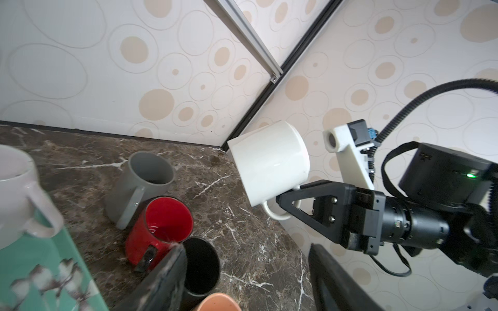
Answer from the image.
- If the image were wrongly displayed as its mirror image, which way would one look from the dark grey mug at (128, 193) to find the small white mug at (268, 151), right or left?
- Left.
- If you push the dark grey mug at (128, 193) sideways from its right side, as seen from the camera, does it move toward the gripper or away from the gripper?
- Away from the gripper.
